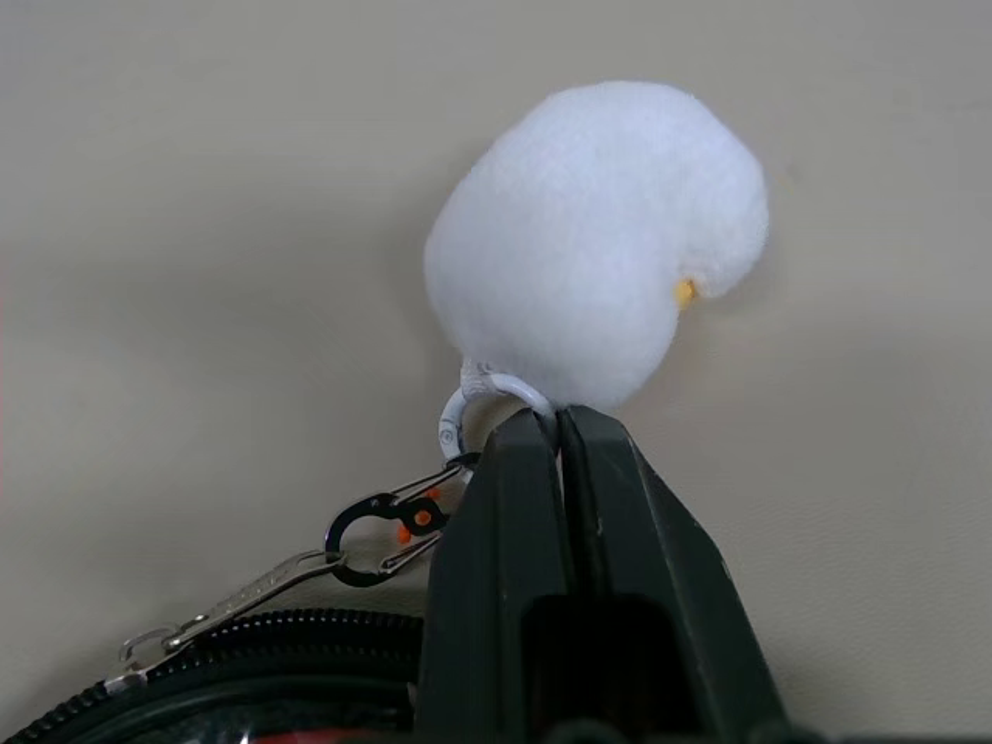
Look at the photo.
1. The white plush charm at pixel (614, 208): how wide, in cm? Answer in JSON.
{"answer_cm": 4.0}
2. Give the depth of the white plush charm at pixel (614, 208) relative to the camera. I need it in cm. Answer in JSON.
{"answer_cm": 9.3}
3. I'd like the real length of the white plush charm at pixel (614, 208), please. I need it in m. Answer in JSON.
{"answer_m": 0.057}
